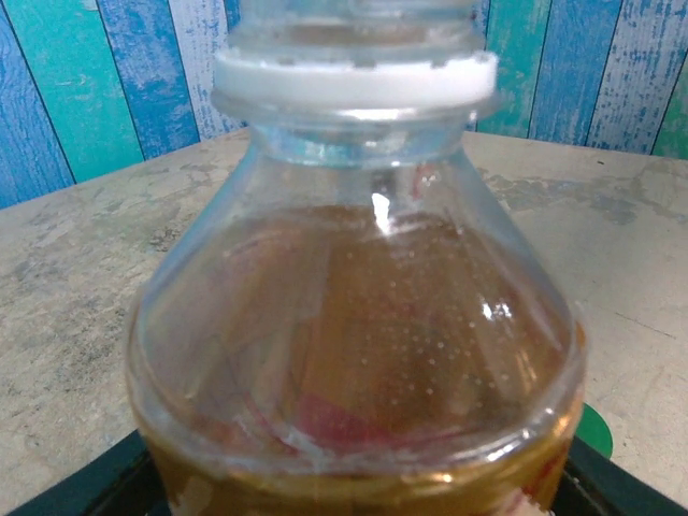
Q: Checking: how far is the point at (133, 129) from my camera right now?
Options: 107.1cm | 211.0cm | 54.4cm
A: 54.4cm
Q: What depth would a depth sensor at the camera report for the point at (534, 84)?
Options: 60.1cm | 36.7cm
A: 60.1cm
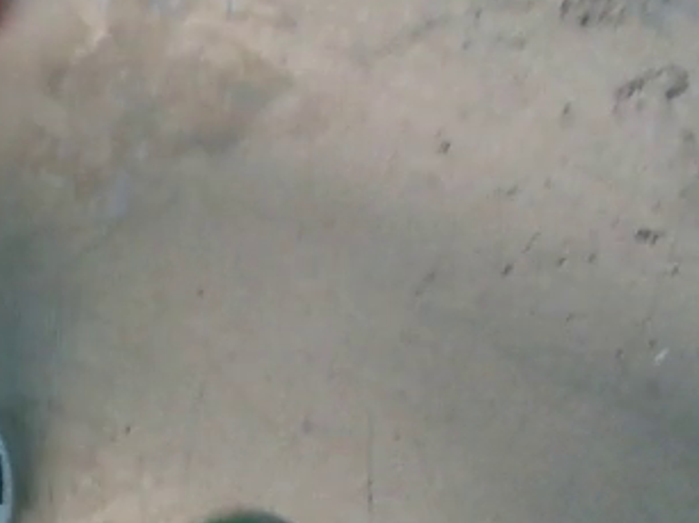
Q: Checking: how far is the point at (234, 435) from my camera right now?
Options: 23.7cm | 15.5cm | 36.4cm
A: 23.7cm
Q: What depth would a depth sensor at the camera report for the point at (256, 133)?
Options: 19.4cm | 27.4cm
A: 27.4cm
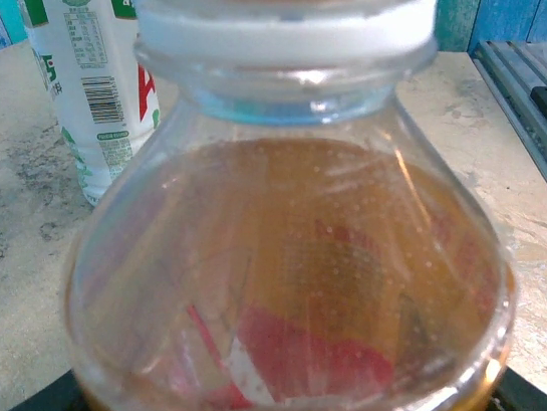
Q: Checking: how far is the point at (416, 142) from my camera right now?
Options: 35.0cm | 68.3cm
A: 35.0cm
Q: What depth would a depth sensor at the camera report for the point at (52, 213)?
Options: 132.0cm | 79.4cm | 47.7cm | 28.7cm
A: 28.7cm
